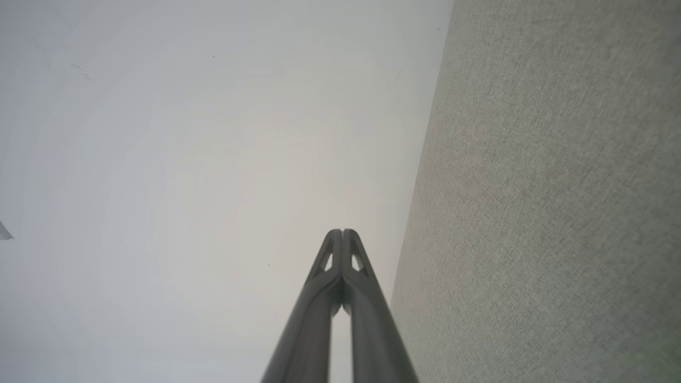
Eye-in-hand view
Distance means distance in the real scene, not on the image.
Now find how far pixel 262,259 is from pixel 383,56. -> 55.9 cm
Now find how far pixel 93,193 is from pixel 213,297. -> 39.9 cm
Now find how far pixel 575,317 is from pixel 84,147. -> 78.5 cm
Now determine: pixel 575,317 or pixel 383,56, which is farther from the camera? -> Pixel 383,56
